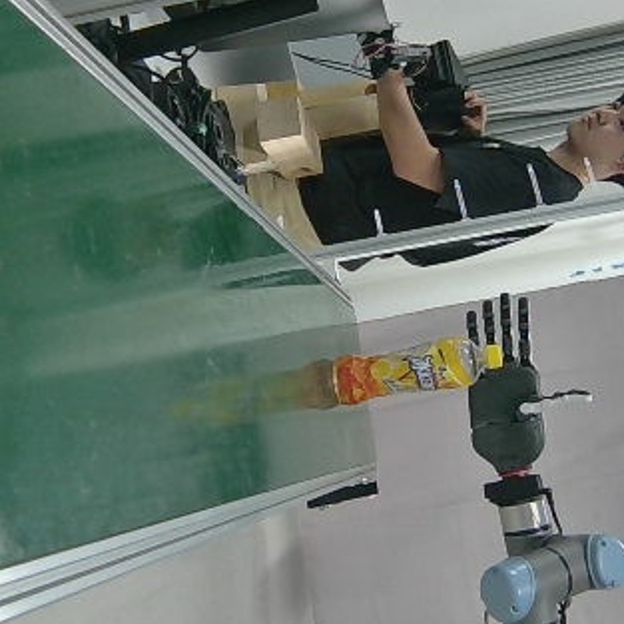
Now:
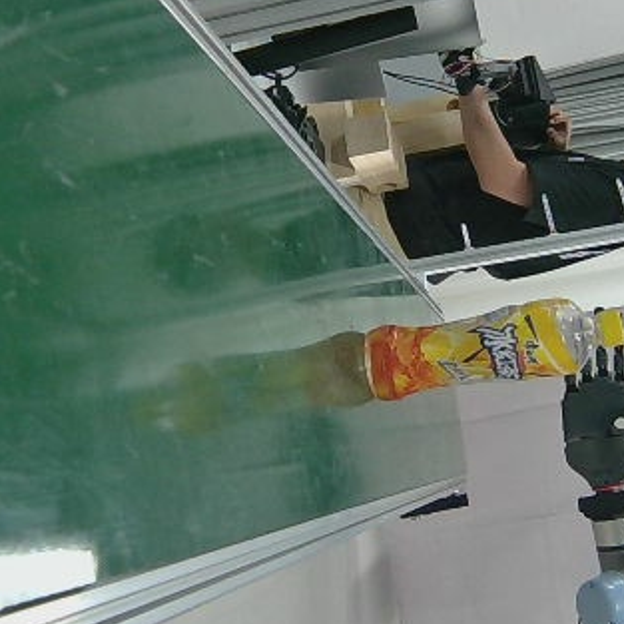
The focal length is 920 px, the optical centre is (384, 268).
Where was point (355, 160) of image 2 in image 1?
[267, 145]
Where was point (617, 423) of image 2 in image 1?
[522, 408]
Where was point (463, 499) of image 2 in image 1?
[372, 487]
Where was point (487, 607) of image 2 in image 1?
[400, 594]
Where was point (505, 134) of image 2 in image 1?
[420, 119]
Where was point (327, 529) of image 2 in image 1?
[188, 528]
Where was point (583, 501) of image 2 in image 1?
[488, 487]
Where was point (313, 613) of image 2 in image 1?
[214, 608]
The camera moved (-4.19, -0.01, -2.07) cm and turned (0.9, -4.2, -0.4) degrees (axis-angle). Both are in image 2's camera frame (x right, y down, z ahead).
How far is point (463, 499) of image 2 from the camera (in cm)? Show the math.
Same point in image 1: (372, 487)
Lens distortion: small
Without the rotation = (372, 487) rotated by (-0.9, 4.2, 0.4) degrees = (438, 503)
Disparity in x = 438 − 463 = -25 px
Pixels from centre = 438 − 384 = 54 px
Depth = (focal length × move right − pixels from centre × move ahead) ÷ disparity = (920 × (-4.19) − 54 × (-2.07)) ÷ (-25) = (-3854.8 − (-111.78)) ÷ (-25) = -3743.02 ÷ (-25) = 149.7 cm
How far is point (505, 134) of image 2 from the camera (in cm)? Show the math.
Same point in image 1: (420, 119)
Lens distortion: small
Without the rotation = (420, 119) rotated by (-0.9, 4.2, 0.4) degrees = (489, 133)
Disparity in x = 489 − 505 = -16 px
Pixels from centre = 489 − 384 = 105 px
Depth = (focal length × move right − pixels from centre × move ahead) ÷ disparity = (920 × (-4.19) − 105 × (-2.07)) ÷ (-16) = (-3854.8 − (-217.35)) ÷ (-16) = -3637.45 ÷ (-16) = 227.3 cm
